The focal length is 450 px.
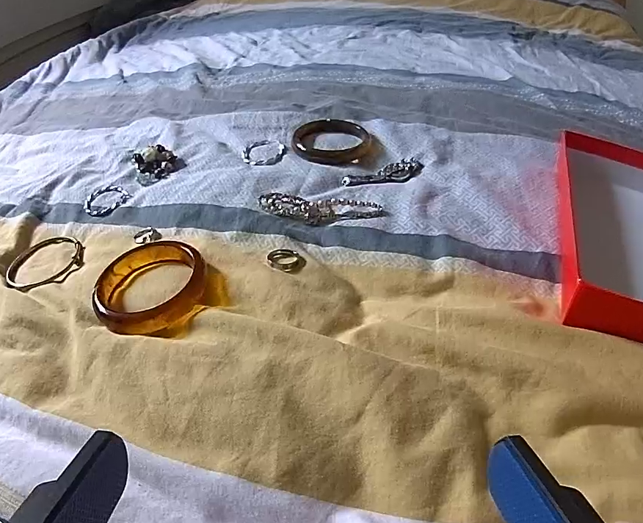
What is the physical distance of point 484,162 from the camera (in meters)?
0.378

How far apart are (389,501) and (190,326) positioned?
141mm

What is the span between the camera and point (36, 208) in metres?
0.374

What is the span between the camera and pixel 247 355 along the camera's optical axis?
0.221m

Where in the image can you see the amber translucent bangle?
(150,287)

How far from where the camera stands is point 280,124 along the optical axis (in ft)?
1.480

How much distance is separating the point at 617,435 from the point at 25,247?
44.1cm

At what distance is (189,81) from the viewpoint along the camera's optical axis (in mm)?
642

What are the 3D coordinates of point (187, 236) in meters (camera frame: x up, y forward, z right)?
(0.019, 0.312, -0.095)

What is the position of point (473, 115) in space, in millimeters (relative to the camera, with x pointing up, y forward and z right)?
(166, 471, 170)

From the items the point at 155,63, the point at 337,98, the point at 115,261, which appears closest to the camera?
the point at 115,261

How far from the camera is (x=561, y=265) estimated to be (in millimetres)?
266

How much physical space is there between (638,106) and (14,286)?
842mm

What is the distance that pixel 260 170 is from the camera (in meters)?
0.384

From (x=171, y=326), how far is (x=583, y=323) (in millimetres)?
232

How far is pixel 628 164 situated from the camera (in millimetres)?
330

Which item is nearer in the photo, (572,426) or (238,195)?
(572,426)

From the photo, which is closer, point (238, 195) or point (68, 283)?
point (68, 283)
